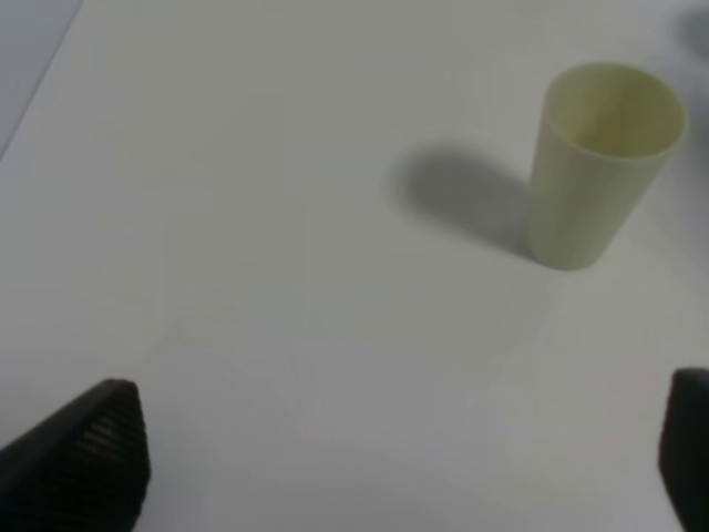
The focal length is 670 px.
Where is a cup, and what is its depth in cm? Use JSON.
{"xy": [599, 162], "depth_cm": 30.0}
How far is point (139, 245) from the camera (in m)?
0.398
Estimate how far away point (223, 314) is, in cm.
37.1
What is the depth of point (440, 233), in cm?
40.3
